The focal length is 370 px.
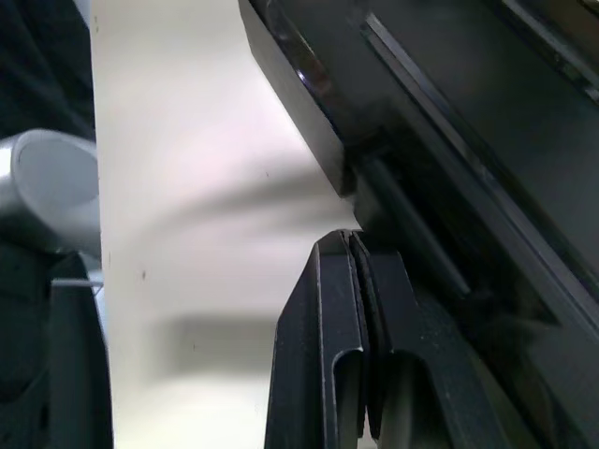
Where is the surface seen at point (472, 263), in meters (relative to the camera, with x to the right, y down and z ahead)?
(0.033, 0.007, 0.069)

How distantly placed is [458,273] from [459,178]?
0.061ft

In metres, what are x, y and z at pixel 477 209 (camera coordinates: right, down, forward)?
(0.034, -0.003, 0.070)

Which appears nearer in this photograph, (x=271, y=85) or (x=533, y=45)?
(x=533, y=45)

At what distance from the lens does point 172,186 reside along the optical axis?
12.2 cm

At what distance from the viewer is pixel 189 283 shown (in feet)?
0.355

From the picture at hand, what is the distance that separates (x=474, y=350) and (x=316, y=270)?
32 mm

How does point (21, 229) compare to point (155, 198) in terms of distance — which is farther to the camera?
point (21, 229)

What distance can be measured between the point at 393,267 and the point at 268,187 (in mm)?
56

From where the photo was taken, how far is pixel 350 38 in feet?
0.305

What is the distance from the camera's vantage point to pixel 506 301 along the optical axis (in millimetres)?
66

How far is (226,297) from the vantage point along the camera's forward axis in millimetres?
106

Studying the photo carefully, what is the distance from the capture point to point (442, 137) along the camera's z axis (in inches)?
3.04

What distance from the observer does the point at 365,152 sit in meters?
0.079

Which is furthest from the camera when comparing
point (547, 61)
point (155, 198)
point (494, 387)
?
point (155, 198)

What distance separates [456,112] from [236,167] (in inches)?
2.65

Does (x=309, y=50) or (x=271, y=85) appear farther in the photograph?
(x=271, y=85)

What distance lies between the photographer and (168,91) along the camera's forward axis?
135 millimetres

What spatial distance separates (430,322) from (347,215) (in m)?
0.044

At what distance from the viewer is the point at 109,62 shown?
0.150 m

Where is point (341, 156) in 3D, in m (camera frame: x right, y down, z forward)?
(0.010, -0.016, 0.085)

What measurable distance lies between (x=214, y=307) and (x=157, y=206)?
4.0 centimetres

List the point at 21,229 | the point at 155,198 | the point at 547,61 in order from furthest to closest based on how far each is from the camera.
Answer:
the point at 21,229 → the point at 155,198 → the point at 547,61
